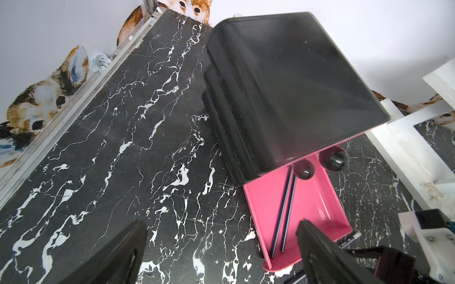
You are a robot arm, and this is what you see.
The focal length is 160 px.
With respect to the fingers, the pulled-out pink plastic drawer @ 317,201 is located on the right.
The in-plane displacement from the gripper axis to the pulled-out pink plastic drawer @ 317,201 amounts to 192 millimeters right and 163 millimeters down.
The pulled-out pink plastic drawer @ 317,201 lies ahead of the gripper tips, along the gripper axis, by 171 millimeters.
